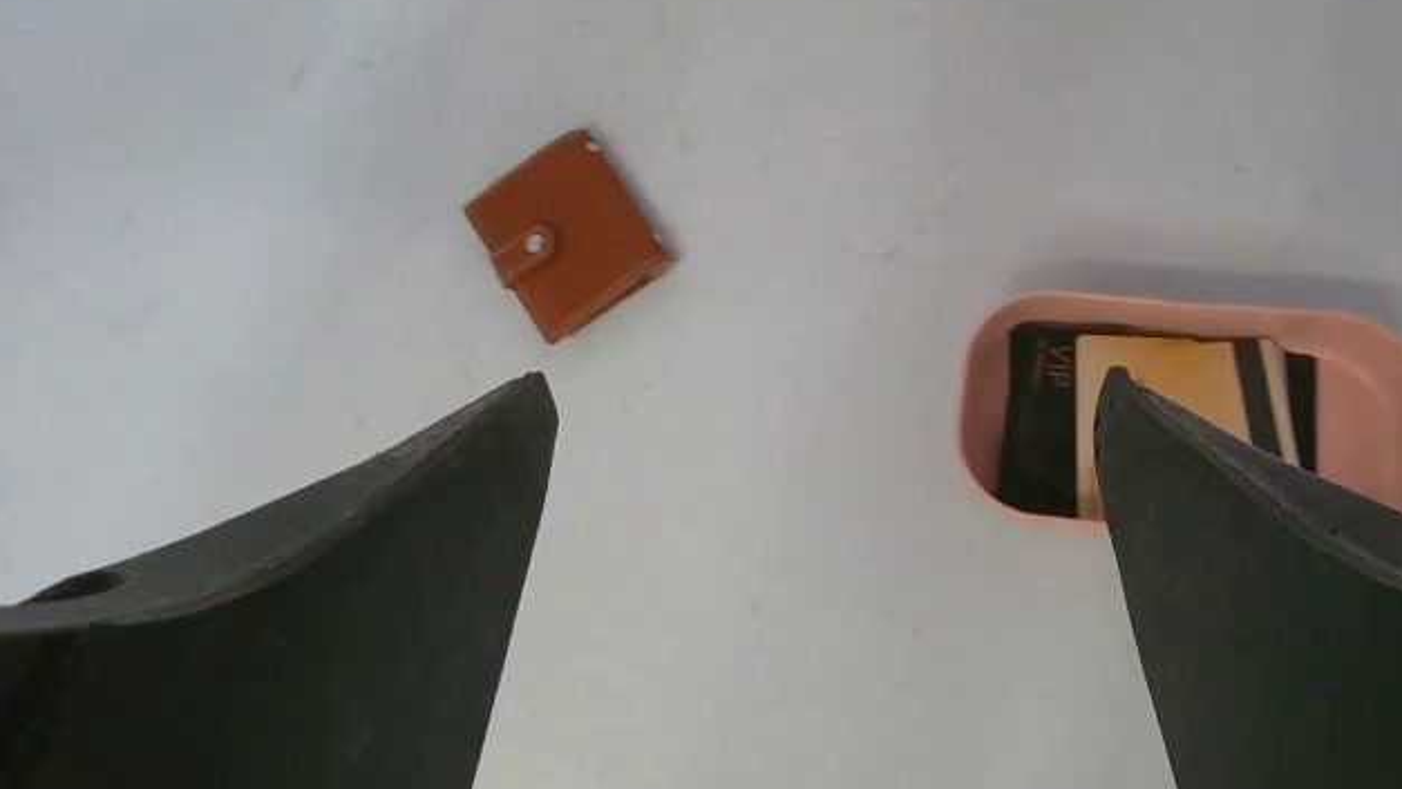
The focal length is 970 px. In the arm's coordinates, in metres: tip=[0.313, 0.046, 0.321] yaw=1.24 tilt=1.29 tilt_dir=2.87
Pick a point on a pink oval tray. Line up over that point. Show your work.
Pink oval tray: pixel (1378, 405)
Where the gripper would land: (969, 583)
Gap right in the image ≈ 0.181 m
Gap up in the image ≈ 0.068 m
Image right, in the arm's axes = (cos(yaw), sin(yaw)) = (cos(1.24), sin(1.24)) = (0.325, 0.946)
Image up, in the arm's axes = (-sin(yaw), cos(yaw)) = (-0.946, 0.325)
Move = gap right × image right + gap up × image up = 0.181 × (0.325, 0.946) + 0.068 × (-0.946, 0.325) = (-0.006, 0.193) m
New position = tip + move = (0.313, 0.046) + (-0.006, 0.193) = (0.307, 0.239) m
Distance to move = √((-0.006)² + 0.193²) = 0.193 m
Lined up before the move (within 0.02 m)? 0.193 ≥ 0.02, so no
